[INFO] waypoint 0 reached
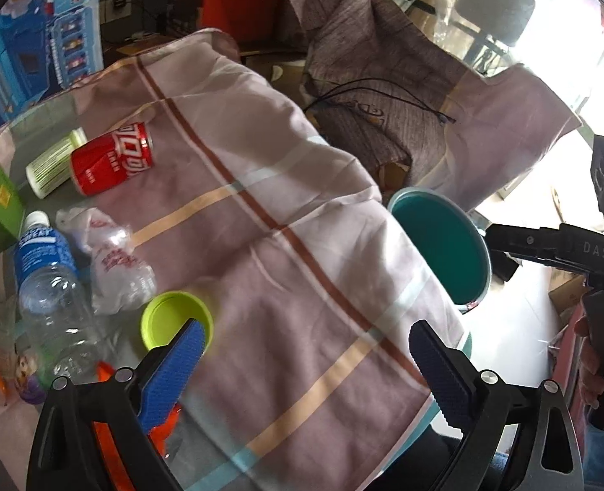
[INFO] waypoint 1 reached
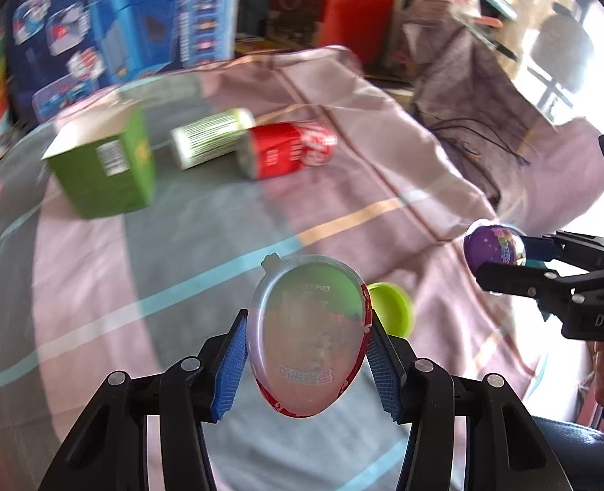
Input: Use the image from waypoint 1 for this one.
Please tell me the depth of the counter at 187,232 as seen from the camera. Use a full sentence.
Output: The camera sees the counter at 187,232 at a depth of 22.5 centimeters.
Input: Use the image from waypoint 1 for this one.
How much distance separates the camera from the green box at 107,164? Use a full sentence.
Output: Relative to the camera, the green box at 107,164 sits at a depth of 17.2 centimeters.
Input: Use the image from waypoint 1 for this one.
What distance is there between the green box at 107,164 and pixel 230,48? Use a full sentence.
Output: Going straight from the green box at 107,164 to pixel 230,48 covers 35.1 centimeters.
